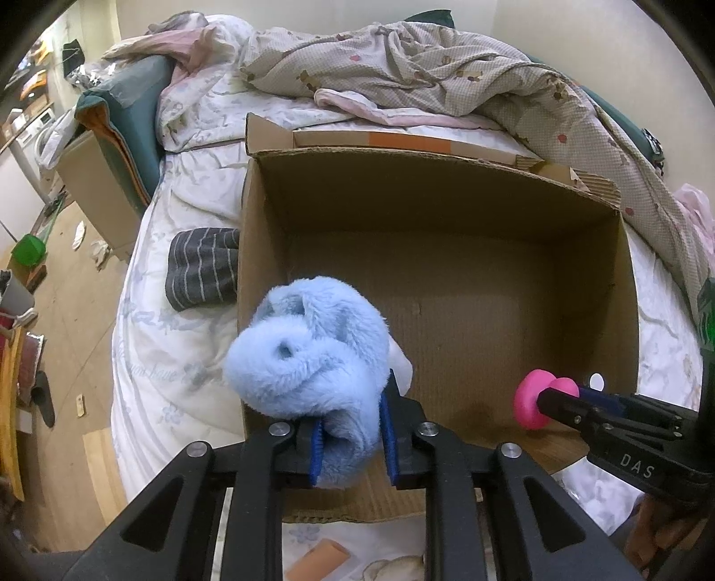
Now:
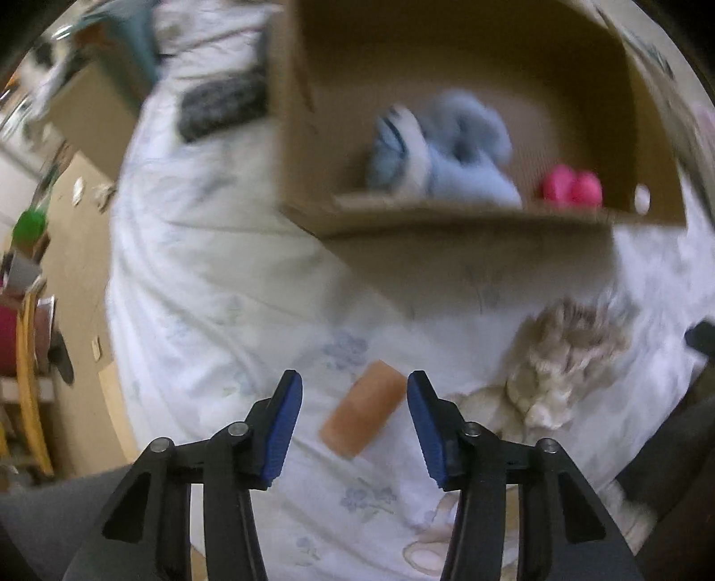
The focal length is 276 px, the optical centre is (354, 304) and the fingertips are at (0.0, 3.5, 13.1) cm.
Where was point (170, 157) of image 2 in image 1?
[162, 320]
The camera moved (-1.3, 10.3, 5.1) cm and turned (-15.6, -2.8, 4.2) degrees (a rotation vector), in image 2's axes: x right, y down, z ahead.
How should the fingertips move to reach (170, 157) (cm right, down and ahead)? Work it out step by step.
Match in image 1: (162, 320)
Lens distortion: too large to triangulate
Depth ≈ 18.6 cm
Right of the camera ≈ -17.0 cm
Down from the camera ≈ -13.6 cm
From the fingertips = (right, down, depth) − fingertips = (-17.0, -13.6, 18.6) − (0.0, 3.5, 13.1) = (-17.0, -17.1, 5.5) cm
Would the fingertips close on that exact spot? no
